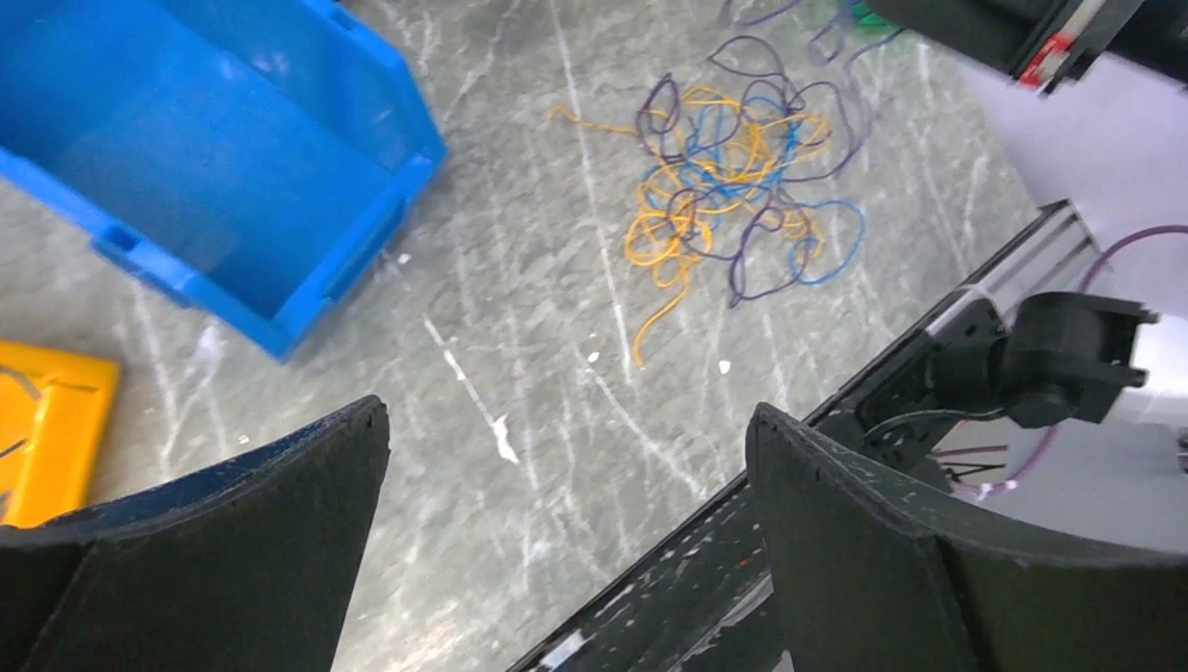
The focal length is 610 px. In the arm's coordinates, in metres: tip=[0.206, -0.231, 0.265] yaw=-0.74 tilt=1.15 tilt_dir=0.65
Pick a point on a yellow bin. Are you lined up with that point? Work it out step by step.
Yellow bin: at (59, 384)
Spot straight below the gripper: (433, 450)
Error right in the image ≈ -0.181 m
Error up in the image ≈ 0.024 m
Image right, in the arm's axes = (cos(yaw), sin(yaw)) = (cos(-0.74), sin(-0.74)) = (0.738, -0.674)
Image up, in the arm's axes = (-sin(yaw), cos(yaw)) = (0.674, 0.738)
Move = error right · image right + error up · image up = -0.181 · (0.738, -0.674) + 0.024 · (0.674, 0.738) = (-0.117, 0.140) m
Goal = tip + move = (0.206, -0.231) + (-0.117, 0.140) = (0.089, -0.091) m
Distance to move = √((-0.117)² + 0.140²) = 0.182 m
Lined up (within 0.02 m)? 0.182 ≥ 0.02, so no
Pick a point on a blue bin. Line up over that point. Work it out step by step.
Blue bin: at (216, 125)
Spot straight below the gripper: (433, 450)
Error right in the image ≈ -0.144 m
Error up in the image ≈ 0.190 m
Image right, in the arm's axes = (cos(yaw), sin(yaw)) = (cos(-0.74), sin(-0.74)) = (0.738, -0.674)
Image up, in the arm's axes = (-sin(yaw), cos(yaw)) = (0.674, 0.738)
Move = error right · image right + error up · image up = -0.144 · (0.738, -0.674) + 0.190 · (0.674, 0.738) = (0.022, 0.237) m
Goal = tip + move = (0.206, -0.231) + (0.022, 0.237) = (0.228, 0.006) m
Distance to move = √(0.022² + 0.237²) = 0.238 m
Lined up before the move (within 0.02 m)? 0.238 ≥ 0.02, so no
